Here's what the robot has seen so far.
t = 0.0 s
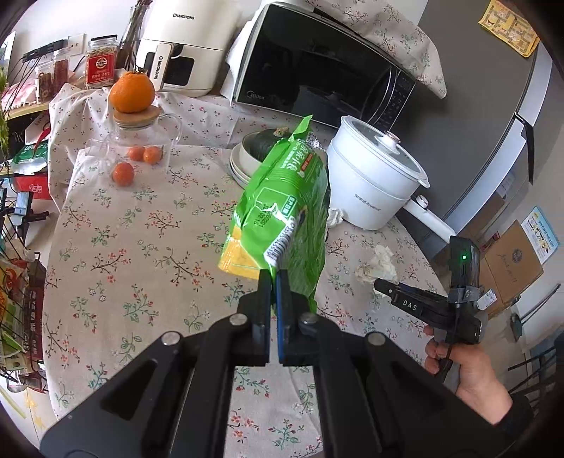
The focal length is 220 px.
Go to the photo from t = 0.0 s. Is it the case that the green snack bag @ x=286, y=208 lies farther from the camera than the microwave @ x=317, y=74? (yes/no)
No
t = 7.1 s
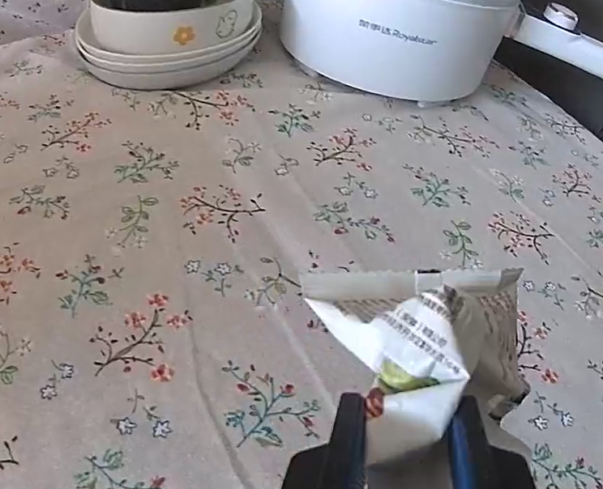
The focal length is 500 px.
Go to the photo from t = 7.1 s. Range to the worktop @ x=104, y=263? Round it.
11 in
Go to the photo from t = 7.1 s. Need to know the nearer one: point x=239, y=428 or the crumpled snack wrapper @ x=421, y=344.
The crumpled snack wrapper @ x=421, y=344
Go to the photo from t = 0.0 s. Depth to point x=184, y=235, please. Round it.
12 in
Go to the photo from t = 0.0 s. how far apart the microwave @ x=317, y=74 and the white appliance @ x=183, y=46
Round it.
12 in
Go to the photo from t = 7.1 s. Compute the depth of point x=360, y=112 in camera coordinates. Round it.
17 in
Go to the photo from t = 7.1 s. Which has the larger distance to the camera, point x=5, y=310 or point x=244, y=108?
Point x=244, y=108
